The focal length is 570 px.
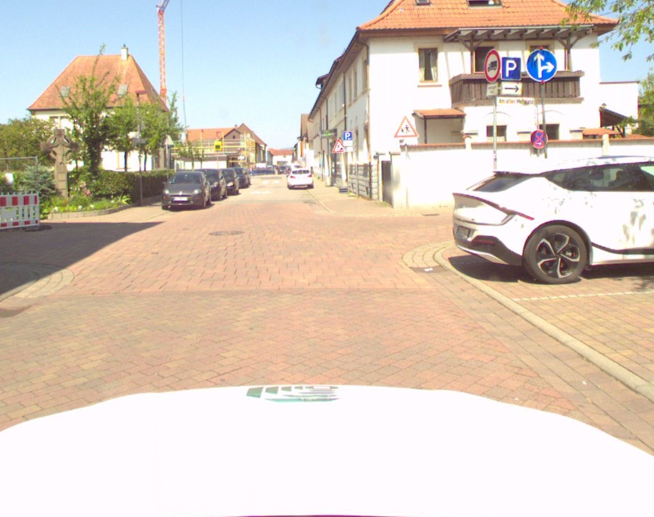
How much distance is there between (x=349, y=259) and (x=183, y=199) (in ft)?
42.9

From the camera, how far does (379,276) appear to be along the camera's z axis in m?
8.17

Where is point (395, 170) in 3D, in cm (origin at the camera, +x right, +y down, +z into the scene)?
(218, -289, 1854)

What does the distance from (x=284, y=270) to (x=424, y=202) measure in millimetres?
11002

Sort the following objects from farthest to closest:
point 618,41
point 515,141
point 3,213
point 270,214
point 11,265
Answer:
point 515,141 → point 270,214 → point 3,213 → point 11,265 → point 618,41

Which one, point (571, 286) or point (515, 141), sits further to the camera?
point (515, 141)

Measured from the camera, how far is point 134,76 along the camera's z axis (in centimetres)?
5529

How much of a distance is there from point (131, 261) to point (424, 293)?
5126 mm

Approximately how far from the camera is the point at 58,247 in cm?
1159

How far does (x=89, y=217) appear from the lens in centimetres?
1830

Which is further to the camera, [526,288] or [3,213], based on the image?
[3,213]

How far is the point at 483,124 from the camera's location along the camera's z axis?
21.3 meters

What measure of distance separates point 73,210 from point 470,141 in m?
13.4

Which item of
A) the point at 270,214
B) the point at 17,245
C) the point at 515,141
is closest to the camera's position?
the point at 17,245

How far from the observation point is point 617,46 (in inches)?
307

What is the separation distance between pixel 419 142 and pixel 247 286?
16742 mm

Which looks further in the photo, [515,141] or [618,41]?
[515,141]

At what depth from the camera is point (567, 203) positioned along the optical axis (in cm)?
728

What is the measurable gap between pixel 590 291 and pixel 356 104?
2163 centimetres

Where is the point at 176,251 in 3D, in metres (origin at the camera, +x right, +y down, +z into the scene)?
(-2.84, -0.16, 10.53)

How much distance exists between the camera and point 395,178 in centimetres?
1862

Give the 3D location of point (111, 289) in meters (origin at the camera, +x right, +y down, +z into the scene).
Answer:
(-2.88, 0.38, 7.44)

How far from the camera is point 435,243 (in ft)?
36.9
